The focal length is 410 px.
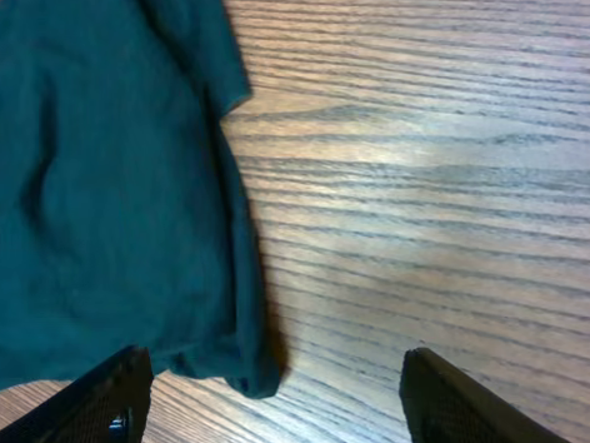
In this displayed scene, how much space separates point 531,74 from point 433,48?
0.040 m

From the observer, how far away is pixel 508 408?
6.5 cm

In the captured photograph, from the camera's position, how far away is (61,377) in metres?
0.235

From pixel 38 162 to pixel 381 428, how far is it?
0.735ft

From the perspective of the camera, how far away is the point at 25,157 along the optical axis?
8.55 inches

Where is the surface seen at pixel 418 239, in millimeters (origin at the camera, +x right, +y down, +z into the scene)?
(53, 8, 179)

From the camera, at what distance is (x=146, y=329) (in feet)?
0.671

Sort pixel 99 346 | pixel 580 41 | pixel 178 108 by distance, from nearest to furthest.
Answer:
pixel 580 41 → pixel 178 108 → pixel 99 346

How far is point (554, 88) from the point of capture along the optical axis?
16.0 cm

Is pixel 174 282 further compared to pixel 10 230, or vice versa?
pixel 10 230

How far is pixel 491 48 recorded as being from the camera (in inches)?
6.56

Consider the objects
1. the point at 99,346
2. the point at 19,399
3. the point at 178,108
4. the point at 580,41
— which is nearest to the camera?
the point at 580,41

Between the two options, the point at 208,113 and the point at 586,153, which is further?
the point at 208,113

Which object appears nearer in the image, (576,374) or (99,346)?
(576,374)

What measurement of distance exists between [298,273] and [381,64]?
10.3cm

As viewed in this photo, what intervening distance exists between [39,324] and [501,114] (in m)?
0.258

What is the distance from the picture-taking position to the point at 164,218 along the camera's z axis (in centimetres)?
19.4

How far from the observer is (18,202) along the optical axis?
21.8cm

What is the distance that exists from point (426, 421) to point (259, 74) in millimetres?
169

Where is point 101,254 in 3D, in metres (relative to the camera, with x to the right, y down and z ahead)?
(-0.102, 0.018, 0.209)

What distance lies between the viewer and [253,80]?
0.201m

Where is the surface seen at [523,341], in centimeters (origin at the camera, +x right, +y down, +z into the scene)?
(9.2, 4.8, 16.7)

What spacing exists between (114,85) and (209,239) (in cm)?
9.4
